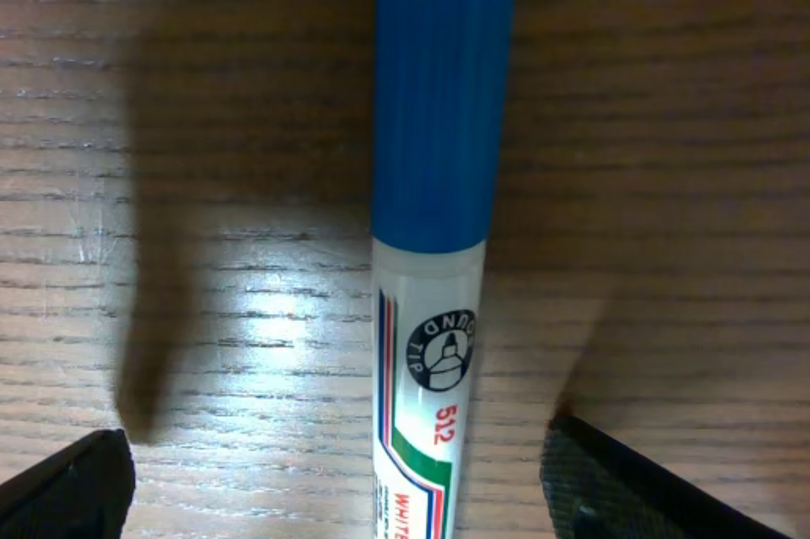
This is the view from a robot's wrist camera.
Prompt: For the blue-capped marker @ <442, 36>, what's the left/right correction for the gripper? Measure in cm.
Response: 1.1 to the right

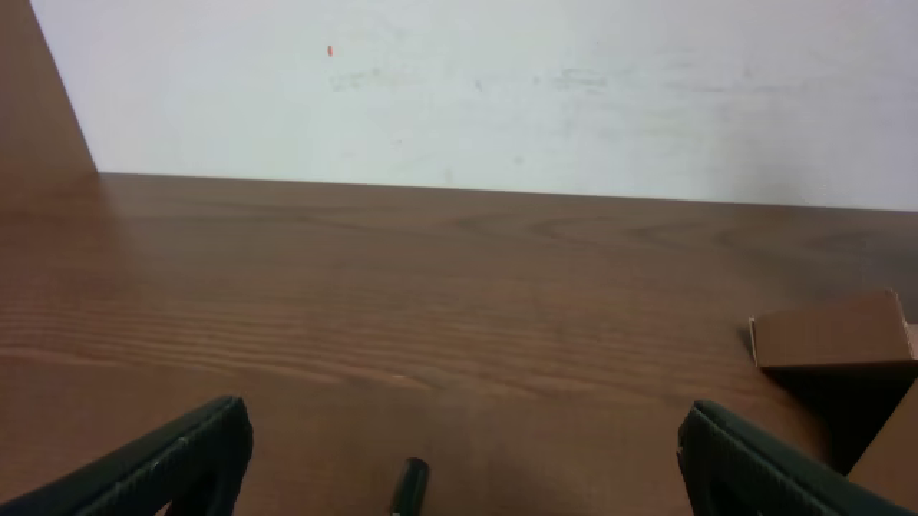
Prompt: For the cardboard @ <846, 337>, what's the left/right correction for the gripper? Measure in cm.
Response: 21.4 to the right

